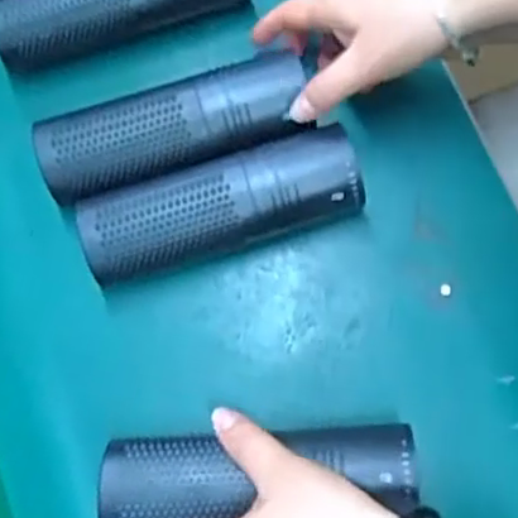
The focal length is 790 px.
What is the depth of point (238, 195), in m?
0.447
